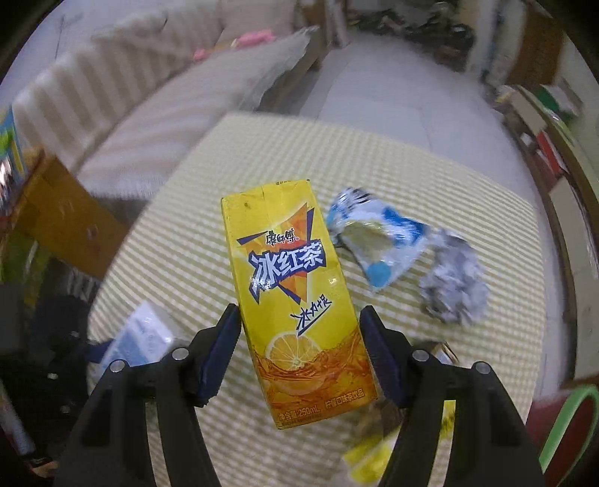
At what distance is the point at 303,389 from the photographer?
0.332ft

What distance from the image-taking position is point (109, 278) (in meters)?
0.205

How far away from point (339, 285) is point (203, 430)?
0.542 feet

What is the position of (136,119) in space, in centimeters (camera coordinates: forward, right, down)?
(53.7, -55.1, -45.2)

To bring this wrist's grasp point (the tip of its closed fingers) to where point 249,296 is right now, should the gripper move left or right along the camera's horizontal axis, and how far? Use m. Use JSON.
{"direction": "left", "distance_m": 0.027}

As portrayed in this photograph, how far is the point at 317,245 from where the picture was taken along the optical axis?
0.412ft

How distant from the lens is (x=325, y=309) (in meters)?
0.115

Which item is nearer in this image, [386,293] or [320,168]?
[386,293]

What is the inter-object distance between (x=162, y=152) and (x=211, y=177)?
0.266 meters

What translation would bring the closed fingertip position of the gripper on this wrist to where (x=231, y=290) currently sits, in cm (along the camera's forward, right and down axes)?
(6.1, -5.9, -0.4)

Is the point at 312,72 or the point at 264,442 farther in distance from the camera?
the point at 312,72

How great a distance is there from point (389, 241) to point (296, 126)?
22.0 centimetres

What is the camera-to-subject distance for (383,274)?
6.75 inches

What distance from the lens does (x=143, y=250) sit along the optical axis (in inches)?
8.55

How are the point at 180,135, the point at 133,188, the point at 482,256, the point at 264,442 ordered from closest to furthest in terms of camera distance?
the point at 264,442
the point at 482,256
the point at 133,188
the point at 180,135

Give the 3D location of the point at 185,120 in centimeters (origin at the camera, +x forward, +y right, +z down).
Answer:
(44.9, -28.0, -32.7)

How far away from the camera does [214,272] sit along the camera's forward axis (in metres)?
0.199

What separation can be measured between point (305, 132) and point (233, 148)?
98 millimetres

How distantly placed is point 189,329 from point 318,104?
1.309m

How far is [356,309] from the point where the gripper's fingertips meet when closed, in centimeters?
6.3

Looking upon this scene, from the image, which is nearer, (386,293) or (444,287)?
(444,287)

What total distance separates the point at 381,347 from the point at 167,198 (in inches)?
10.95

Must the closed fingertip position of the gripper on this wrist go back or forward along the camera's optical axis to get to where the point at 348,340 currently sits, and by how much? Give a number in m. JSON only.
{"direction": "back", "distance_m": 0.019}

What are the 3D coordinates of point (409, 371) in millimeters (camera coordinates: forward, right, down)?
(69, 40, 43)

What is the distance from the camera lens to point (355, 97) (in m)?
1.132

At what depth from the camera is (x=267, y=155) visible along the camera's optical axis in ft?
0.859

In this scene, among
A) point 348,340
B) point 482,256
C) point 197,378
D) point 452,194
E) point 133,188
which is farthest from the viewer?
point 133,188
